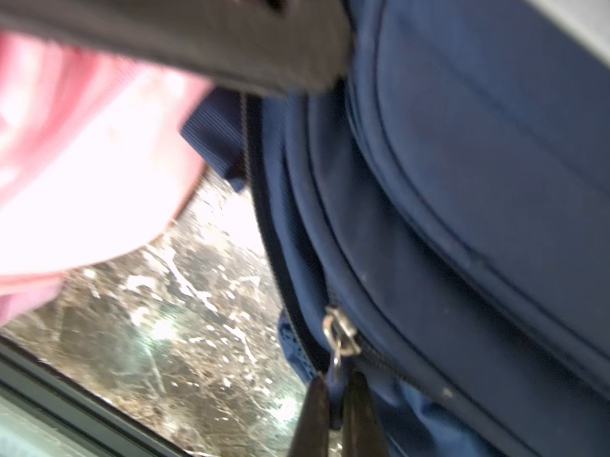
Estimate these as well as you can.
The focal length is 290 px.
Quick one: depth of the spot at (377,67), in metres? No need to be exact.
=> It's roughly 0.06 meters from the lens.
Distance of the spot at (264,401) from the lens, in metres? No need to be exact.
=> Roughly 0.21 meters from the viewpoint.
The spot at (462,52) — depth, in metres? No need to be exact.
=> Close to 0.06 meters.
Calculate the distance from the spot at (214,408) to the spot at (264,401). (in metres) No need to be exact.
=> I get 0.04 meters.
How much farther away does the spot at (268,324) sit than the spot at (99,167), in metres? No need to be exact.
=> 0.05 meters farther.
